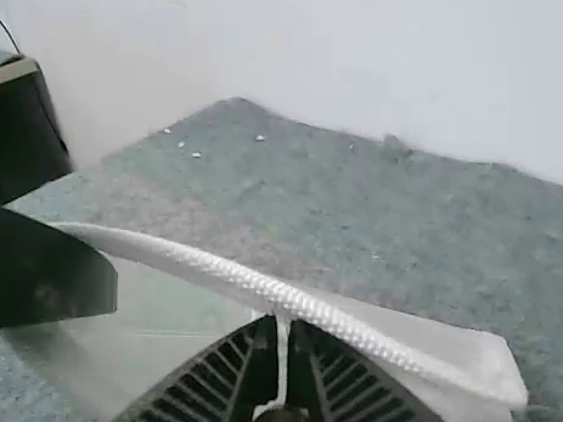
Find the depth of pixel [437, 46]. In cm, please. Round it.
40

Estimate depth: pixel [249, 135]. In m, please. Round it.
0.52

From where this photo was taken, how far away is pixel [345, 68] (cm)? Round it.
48

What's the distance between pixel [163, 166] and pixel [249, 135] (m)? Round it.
0.08

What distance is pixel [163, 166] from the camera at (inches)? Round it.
20

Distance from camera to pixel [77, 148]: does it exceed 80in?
No

